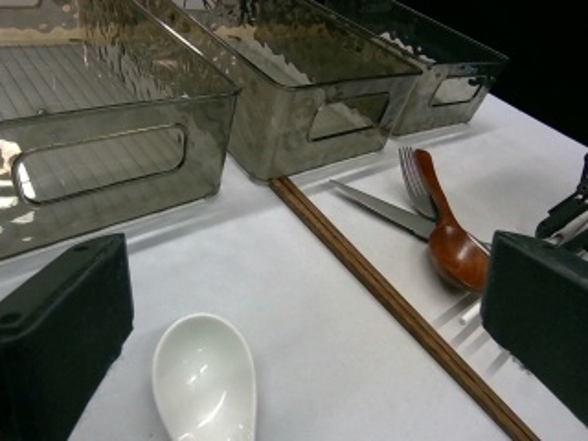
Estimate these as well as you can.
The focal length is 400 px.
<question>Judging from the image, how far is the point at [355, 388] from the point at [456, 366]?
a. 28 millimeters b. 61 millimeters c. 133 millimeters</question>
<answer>b. 61 millimeters</answer>
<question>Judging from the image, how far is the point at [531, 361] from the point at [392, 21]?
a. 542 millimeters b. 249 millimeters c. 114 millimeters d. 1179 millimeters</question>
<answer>a. 542 millimeters</answer>
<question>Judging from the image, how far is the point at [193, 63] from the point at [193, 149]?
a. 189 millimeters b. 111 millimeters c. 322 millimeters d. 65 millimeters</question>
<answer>d. 65 millimeters</answer>
